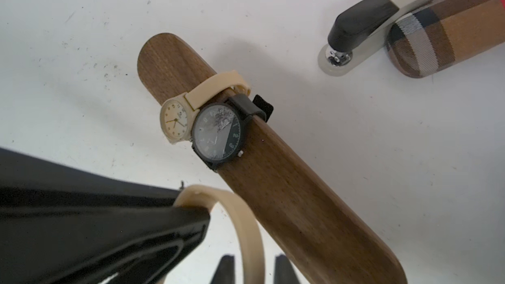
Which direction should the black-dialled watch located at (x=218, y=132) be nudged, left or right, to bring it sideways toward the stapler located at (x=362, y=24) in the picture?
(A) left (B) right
B
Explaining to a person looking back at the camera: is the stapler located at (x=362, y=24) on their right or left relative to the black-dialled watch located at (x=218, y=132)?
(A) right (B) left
B
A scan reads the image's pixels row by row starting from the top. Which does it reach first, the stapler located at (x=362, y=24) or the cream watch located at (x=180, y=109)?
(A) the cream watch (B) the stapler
B
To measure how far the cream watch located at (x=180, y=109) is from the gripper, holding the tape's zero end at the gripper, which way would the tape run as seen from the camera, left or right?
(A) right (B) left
B
